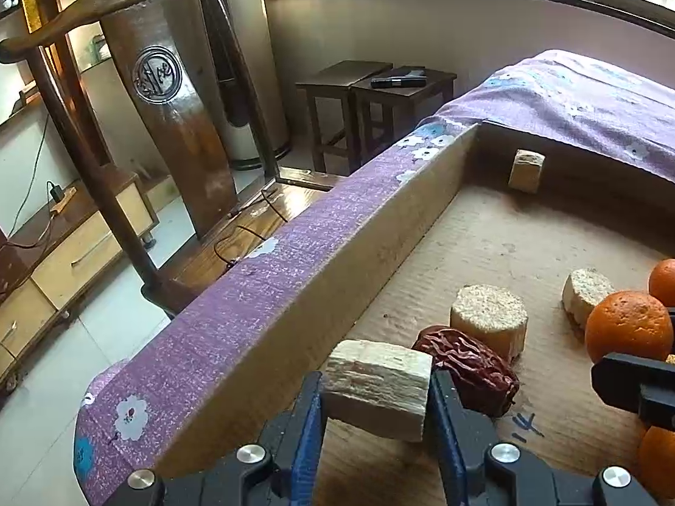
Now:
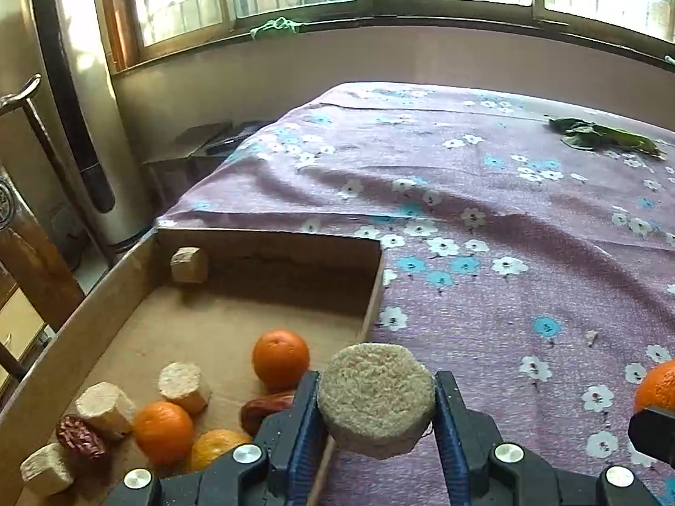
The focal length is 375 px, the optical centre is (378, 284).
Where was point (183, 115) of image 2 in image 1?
[339, 47]
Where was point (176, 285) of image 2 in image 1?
[501, 189]
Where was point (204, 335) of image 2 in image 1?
[568, 249]
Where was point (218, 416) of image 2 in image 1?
hidden
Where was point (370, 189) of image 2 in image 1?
[655, 157]
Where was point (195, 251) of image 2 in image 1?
[541, 157]
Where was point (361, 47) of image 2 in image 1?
[542, 20]
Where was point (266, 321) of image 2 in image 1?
[627, 251]
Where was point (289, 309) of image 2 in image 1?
[641, 245]
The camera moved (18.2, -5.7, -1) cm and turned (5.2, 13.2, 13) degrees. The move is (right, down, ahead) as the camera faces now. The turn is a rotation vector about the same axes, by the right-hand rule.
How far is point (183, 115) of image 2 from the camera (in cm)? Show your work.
Match in image 1: (339, 47)
Lens distortion: too large to triangulate
Depth ~ 148.7 cm
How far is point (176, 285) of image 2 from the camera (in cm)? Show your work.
Match in image 1: (501, 189)
Lens distortion: too large to triangulate
Depth ~ 27.9 cm
